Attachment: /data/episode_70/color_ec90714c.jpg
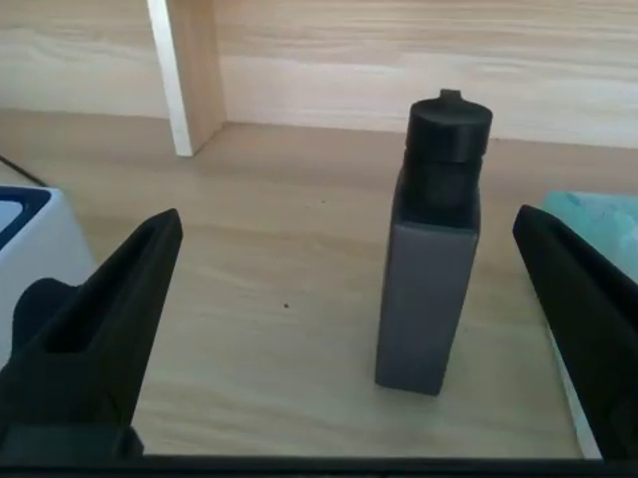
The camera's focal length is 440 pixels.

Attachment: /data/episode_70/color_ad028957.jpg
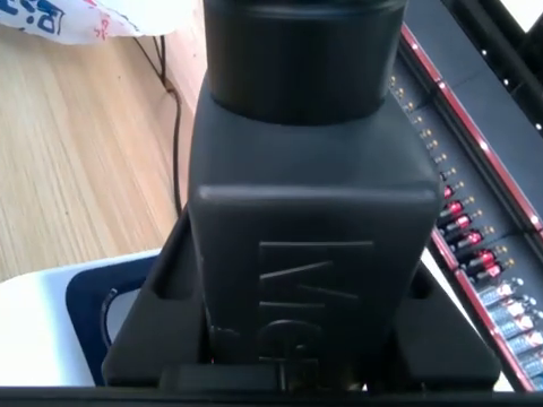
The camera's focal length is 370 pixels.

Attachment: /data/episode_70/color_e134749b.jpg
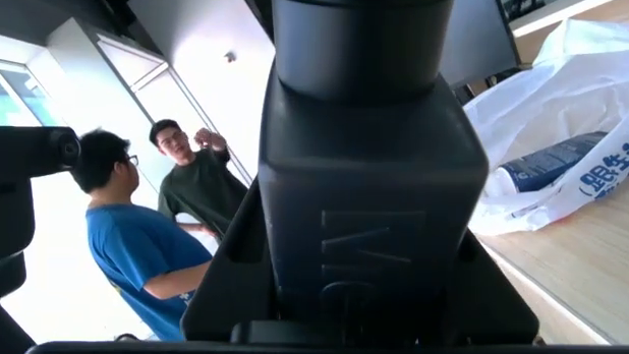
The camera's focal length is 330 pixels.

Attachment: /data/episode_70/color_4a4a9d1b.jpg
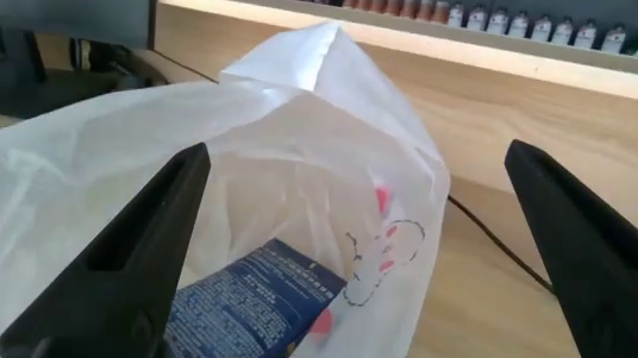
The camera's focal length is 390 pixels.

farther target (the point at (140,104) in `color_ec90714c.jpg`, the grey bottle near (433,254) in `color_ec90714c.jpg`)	The point at (140,104) in `color_ec90714c.jpg`.
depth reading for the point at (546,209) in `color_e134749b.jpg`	13.5 inches.
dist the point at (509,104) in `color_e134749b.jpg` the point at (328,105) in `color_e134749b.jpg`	20.4 inches.
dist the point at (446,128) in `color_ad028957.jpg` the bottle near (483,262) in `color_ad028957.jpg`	25.5 inches.
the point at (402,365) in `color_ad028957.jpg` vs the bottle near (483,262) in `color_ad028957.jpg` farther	The bottle near (483,262) in `color_ad028957.jpg`.
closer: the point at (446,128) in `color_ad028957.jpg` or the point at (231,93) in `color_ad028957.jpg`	The point at (231,93) in `color_ad028957.jpg`.
